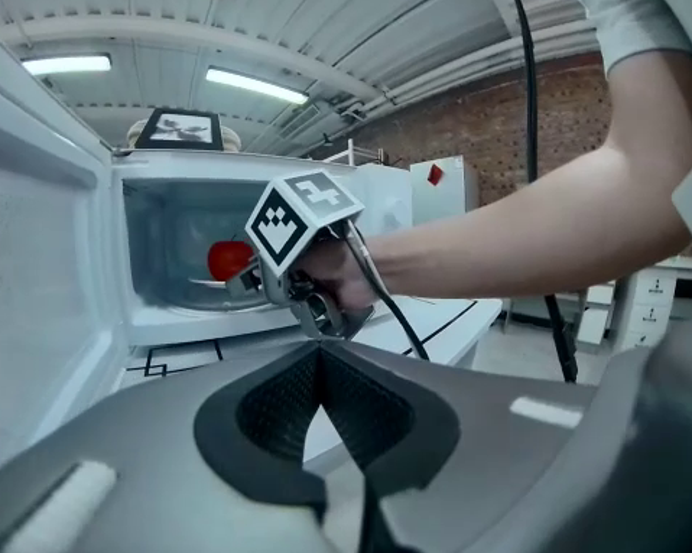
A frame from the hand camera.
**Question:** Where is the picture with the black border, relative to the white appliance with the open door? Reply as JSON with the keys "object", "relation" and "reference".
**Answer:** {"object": "picture with the black border", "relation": "on top of", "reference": "white appliance with the open door"}

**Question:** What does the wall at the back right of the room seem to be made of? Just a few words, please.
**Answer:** Reddish-brown brick

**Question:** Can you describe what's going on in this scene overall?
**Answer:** A person's bare arm reaches in from the right, holding a metal device topped with a cube of black-and-white marker patterns in front of an open white microwave-like appliance with a red, apple-like object inside. The dark jaws of a gripper fill the bottom of the view. Around them is a workshop or lab-like room with strip lights on the ceiling, white cabinets and a brick wall.

**Question:** Who's farther from the camera here, the surface at x=243, y=54 or the apple near x=230, y=257?
**Answer:** the surface at x=243, y=54

